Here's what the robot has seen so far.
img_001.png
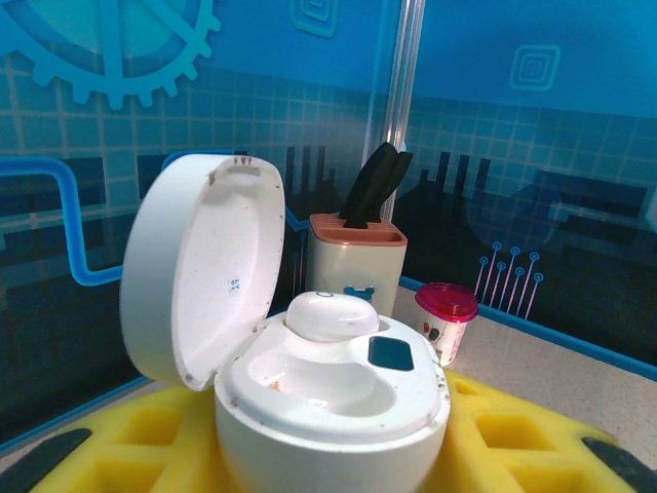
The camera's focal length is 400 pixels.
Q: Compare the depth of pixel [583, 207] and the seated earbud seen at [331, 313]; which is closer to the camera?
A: The seated earbud seen at [331, 313]
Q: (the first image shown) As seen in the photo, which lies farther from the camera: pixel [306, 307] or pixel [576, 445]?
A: Pixel [306, 307]
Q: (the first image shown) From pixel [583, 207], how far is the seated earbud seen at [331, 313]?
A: Approximately 0.795 m
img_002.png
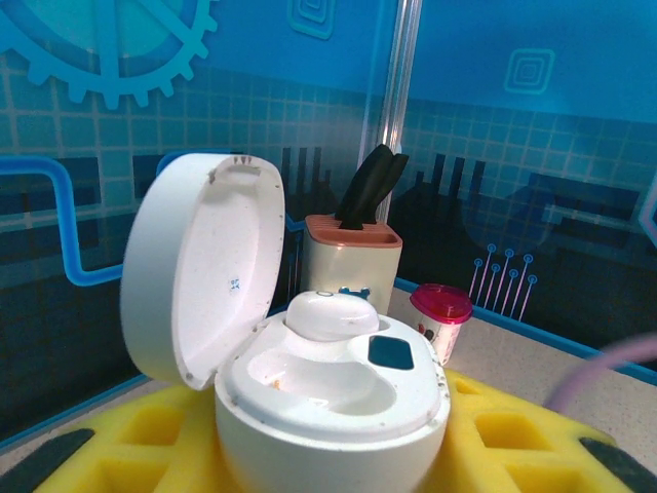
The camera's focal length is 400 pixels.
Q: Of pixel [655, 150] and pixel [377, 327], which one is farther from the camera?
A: Pixel [655, 150]
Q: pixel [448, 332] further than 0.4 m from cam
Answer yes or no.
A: Yes
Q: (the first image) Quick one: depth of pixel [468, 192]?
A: Approximately 0.844 m
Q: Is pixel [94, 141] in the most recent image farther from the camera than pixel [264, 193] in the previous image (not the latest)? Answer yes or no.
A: Yes
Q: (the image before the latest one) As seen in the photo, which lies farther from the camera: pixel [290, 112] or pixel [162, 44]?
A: Pixel [290, 112]
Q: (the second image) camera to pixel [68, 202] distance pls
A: Approximately 0.429 m
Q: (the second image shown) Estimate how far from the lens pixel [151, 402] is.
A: Approximately 0.070 m
